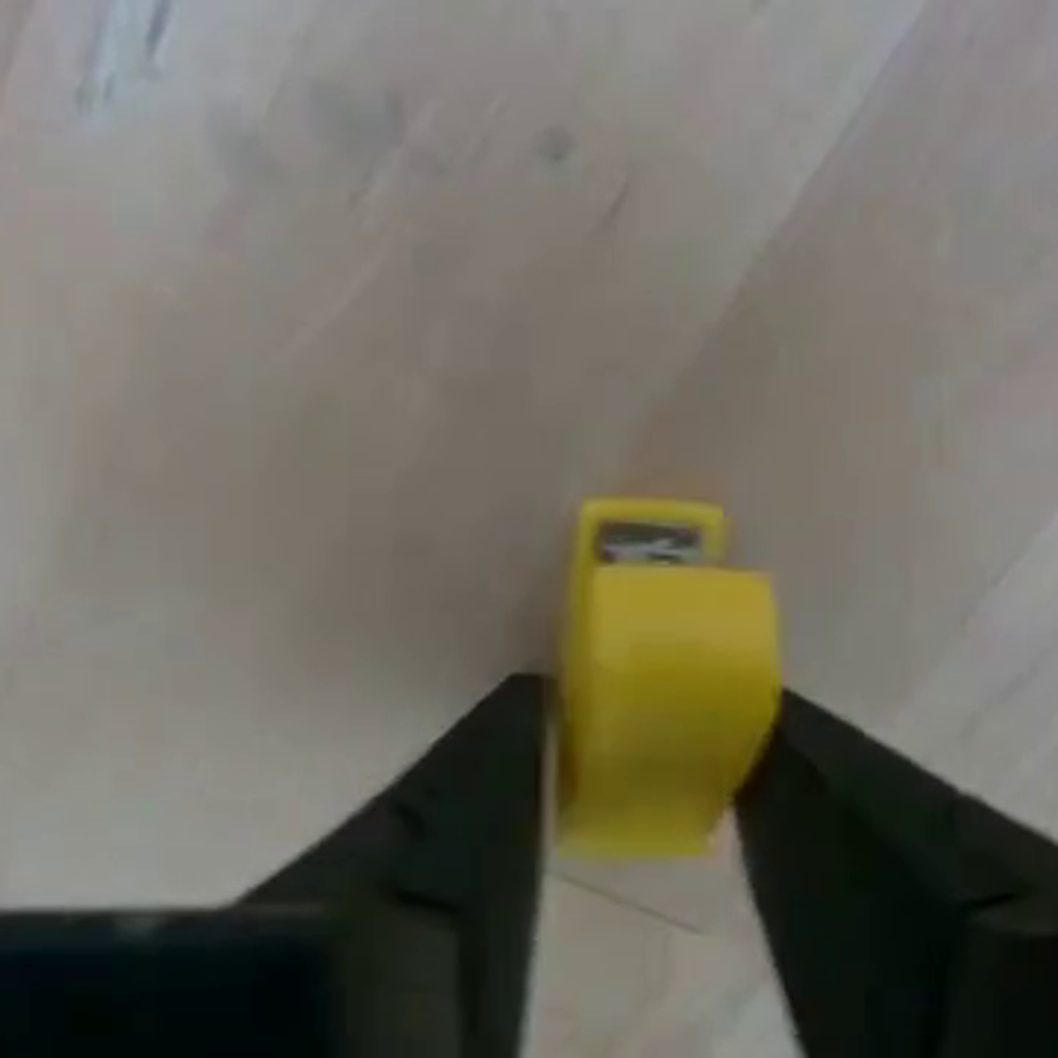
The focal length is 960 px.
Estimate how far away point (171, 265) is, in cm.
9.4
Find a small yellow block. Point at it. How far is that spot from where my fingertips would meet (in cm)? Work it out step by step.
Where the fingertips would meet: at (630, 705), depth ≈ 11.0 cm
Small yellow block: at (668, 674), depth ≈ 8.7 cm
Forward = object depth - fingertip depth = 8.7 - 11.0 = -2.3 cm
Right of the fingertips ≈ 0.1 cm
Down from the fingertips ≈ -0.7 cm
Straight-line distance = √(forward² + right² + down²) = √((-2.3)² + 0.1² + (-0.7)²) = 2.4 cm
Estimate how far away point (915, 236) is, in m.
0.098
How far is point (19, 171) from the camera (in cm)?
9.0
